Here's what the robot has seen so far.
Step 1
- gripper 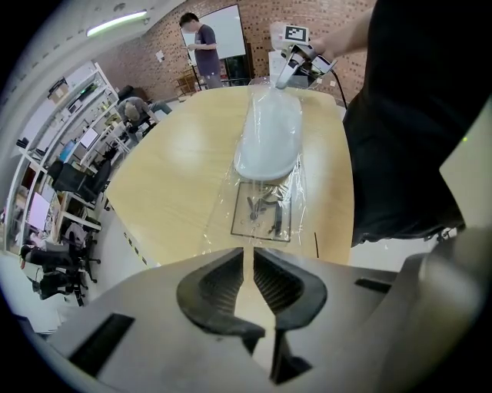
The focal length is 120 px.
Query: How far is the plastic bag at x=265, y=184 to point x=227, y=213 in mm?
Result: About 67 mm apart.
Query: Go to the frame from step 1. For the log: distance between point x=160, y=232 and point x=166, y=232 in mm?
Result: 12 mm or so.
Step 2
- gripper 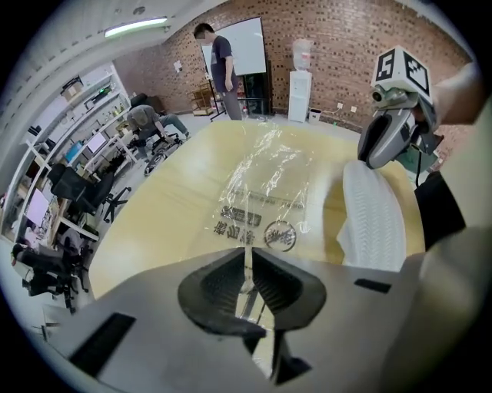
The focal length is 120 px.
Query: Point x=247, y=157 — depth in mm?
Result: Depth: 218 mm.
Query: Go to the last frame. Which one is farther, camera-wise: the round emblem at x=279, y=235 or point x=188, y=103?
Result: Point x=188, y=103 is deeper.
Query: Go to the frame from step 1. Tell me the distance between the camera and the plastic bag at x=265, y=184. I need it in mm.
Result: I'd estimate 163 mm.
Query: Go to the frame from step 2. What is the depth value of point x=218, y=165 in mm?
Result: I'd say 216 mm.
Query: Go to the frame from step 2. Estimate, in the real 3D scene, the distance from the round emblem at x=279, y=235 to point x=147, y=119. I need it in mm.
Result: ~2212 mm
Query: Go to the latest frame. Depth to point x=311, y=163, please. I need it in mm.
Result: That's 188 mm.
